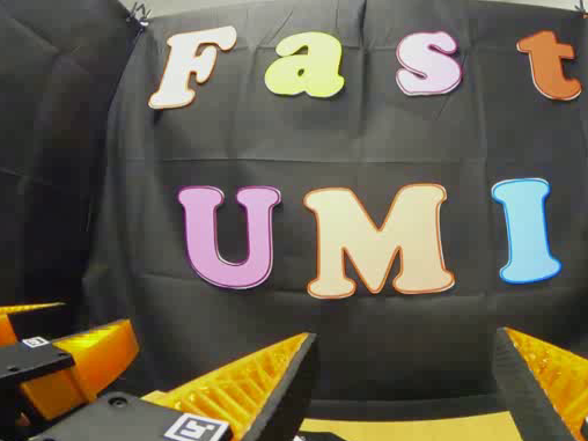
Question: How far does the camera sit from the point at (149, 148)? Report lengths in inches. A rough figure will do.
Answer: Depth: 42 inches.

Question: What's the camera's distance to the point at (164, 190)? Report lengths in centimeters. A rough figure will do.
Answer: Roughly 104 centimeters from the viewpoint.

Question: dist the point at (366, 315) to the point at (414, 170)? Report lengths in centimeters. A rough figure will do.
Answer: Roughly 42 centimeters in a straight line.

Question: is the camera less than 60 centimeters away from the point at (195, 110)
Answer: no

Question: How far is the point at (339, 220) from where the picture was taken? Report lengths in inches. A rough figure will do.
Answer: The depth is 36 inches.

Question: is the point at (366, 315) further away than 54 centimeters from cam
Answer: yes

